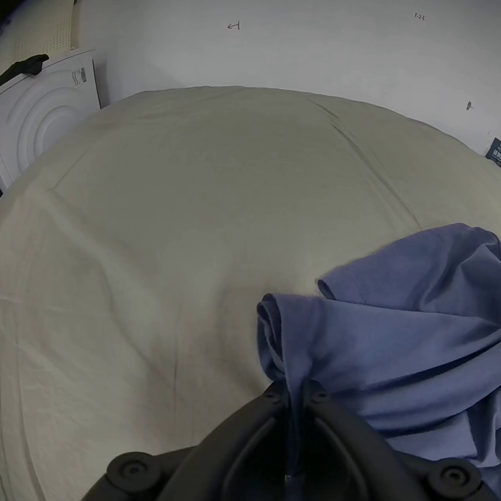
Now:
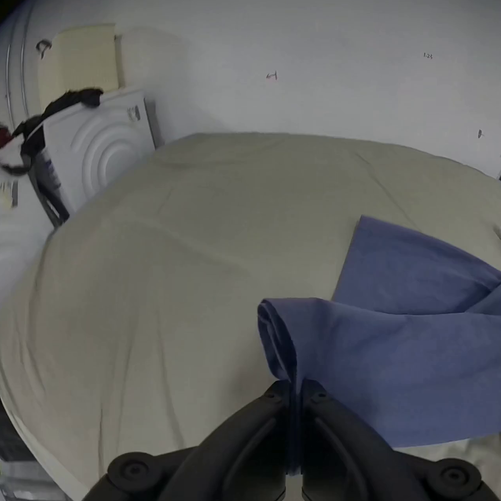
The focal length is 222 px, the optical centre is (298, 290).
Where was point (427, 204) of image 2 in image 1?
[406, 164]
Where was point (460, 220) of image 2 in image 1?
[449, 189]
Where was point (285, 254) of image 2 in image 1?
[163, 230]
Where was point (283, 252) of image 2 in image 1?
[162, 226]
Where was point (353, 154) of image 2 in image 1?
[315, 105]
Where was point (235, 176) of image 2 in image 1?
[155, 128]
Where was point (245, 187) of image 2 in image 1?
[157, 140]
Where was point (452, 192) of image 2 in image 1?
[436, 157]
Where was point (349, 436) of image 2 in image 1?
on the gripper
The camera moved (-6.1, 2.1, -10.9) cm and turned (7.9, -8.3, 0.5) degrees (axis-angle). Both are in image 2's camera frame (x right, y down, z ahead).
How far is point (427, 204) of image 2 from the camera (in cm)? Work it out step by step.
Same point in image 1: (406, 164)
Lens distortion: too large to triangulate
Depth ~ 37.8 cm
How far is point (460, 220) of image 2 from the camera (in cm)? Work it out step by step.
Same point in image 1: (449, 189)
Lens distortion: too large to triangulate
Depth ~ 35.3 cm
